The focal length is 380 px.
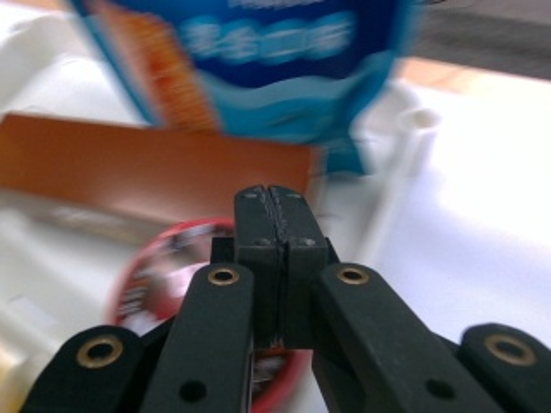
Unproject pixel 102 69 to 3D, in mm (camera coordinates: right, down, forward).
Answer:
(-145, -115, 300)

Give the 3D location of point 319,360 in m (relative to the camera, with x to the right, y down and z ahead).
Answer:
(0.009, 0.032, 0.079)

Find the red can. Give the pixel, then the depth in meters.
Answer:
(155, 276), 0.122 meters

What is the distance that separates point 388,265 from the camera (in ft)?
0.627

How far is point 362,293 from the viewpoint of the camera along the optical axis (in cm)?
7.0

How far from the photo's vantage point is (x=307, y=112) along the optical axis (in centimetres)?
15.4

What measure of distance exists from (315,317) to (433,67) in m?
0.257

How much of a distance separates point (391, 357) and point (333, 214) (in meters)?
0.154

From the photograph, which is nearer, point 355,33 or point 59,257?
point 355,33

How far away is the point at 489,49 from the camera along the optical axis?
1175mm

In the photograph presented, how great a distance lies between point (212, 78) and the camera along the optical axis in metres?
0.145

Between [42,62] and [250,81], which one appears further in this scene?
[42,62]

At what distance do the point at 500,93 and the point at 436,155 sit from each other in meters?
0.080

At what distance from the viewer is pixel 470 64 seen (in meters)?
1.156

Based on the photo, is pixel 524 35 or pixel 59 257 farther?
pixel 524 35

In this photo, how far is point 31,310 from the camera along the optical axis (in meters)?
0.204

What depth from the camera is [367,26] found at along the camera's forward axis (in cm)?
13.0

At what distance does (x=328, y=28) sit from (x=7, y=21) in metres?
0.413
